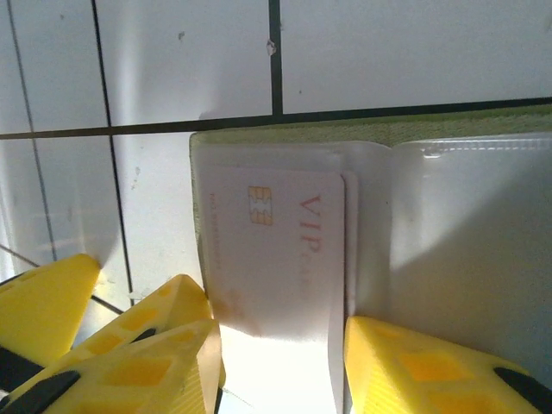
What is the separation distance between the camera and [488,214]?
2.86 inches

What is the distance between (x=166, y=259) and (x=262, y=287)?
0.208 feet

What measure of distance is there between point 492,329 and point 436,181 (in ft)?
0.114

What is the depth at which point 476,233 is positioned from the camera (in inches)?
2.93

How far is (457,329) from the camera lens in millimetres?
79

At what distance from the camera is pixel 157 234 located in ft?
0.504

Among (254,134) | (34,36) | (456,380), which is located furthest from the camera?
(34,36)

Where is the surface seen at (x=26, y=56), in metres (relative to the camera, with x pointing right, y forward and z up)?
(-0.150, 0.203, 0.093)

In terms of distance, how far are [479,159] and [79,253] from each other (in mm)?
219

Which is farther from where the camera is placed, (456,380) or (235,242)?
(235,242)

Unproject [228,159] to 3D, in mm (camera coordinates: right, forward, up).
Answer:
(-15, 105, 16)

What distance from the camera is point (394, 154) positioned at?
81 millimetres

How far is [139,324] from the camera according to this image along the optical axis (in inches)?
4.12

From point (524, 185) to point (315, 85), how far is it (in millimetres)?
55

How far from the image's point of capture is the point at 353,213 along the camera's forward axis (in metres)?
0.085

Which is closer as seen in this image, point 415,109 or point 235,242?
point 415,109

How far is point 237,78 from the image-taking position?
0.355 ft

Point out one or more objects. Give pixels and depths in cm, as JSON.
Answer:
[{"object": "VIP card", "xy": [276, 241], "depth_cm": 10.0}]
